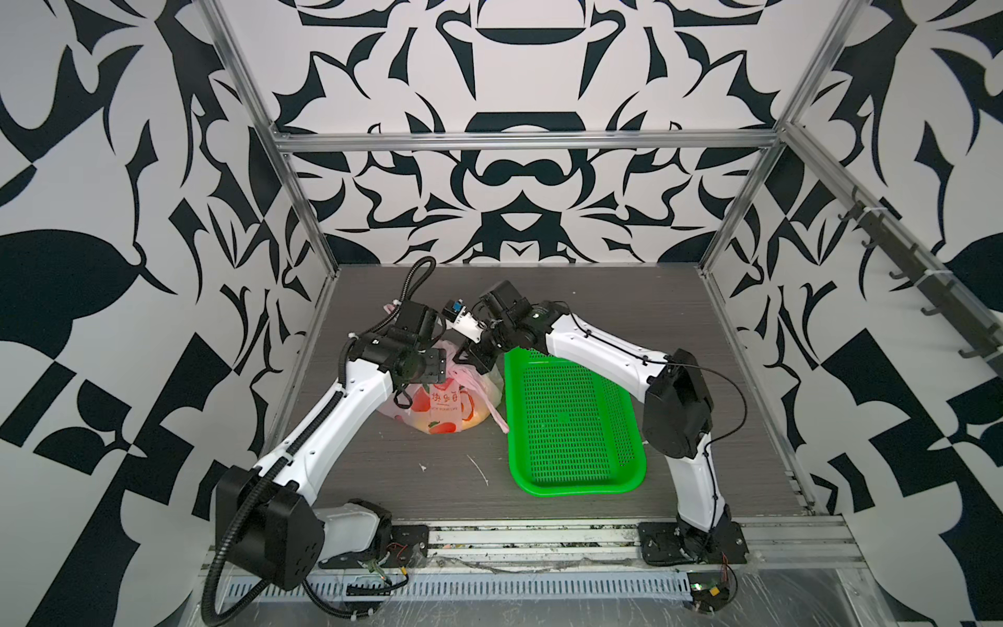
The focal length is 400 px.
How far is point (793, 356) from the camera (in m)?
0.917
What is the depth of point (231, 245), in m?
0.831
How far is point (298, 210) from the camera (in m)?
1.100
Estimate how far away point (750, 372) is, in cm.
106.0
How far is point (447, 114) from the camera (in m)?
0.929
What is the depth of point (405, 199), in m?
1.102
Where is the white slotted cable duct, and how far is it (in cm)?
(625, 584), 71.8 cm
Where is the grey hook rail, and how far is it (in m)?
(947, 296), 0.560 m
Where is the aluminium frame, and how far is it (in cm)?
(808, 541), 77.8 cm
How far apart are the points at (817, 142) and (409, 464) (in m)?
1.124
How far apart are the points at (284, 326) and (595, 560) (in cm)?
90.4
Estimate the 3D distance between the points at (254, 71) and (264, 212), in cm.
30.1
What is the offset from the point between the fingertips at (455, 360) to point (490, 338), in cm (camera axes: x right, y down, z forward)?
7.8, -5.4, -9.2
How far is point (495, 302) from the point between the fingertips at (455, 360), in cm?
20.3
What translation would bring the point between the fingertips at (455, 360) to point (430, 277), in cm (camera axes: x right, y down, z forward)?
-2.9, -16.8, -12.4
